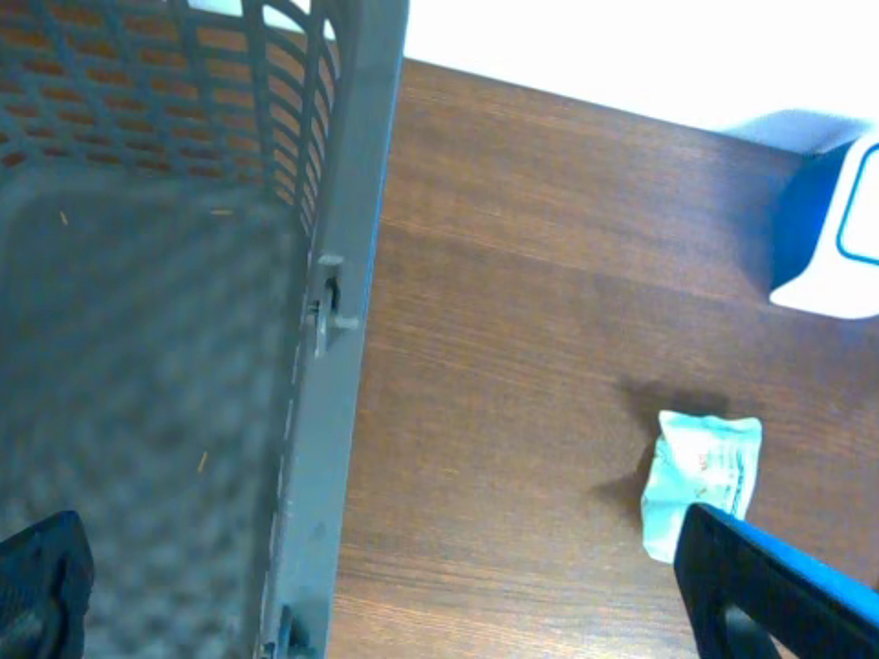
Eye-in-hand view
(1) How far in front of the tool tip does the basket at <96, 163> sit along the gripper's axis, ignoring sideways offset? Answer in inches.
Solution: 14.7 inches along the approach axis.
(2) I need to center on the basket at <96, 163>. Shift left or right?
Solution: Going by the photo, left.
